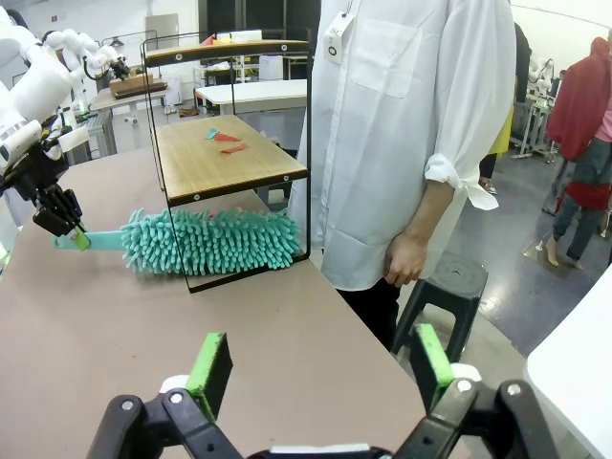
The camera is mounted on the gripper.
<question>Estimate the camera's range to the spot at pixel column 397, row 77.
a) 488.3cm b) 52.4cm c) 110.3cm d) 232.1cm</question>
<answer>b)</answer>
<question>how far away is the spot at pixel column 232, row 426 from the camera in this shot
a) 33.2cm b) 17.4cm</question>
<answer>a)</answer>
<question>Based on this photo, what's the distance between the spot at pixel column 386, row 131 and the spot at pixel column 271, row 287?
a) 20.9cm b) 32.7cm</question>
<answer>b)</answer>
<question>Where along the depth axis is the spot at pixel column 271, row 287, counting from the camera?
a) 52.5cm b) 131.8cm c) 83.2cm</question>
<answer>a)</answer>
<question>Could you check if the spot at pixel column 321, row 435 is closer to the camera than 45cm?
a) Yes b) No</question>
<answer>a)</answer>
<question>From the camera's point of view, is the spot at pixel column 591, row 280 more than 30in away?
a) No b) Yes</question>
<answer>b)</answer>
